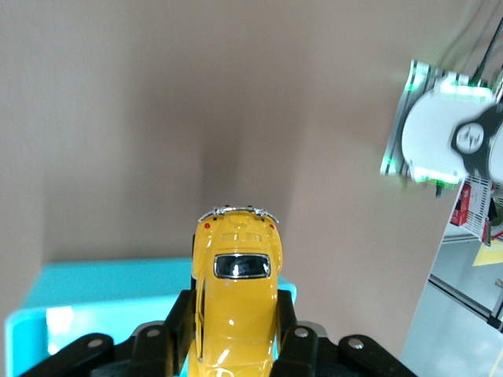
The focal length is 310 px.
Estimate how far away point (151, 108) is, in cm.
35.0
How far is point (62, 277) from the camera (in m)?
0.319
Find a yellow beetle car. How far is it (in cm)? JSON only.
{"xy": [238, 251], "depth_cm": 14.5}
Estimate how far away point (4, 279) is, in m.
0.346
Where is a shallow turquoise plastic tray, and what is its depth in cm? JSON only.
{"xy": [79, 298], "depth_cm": 27.9}
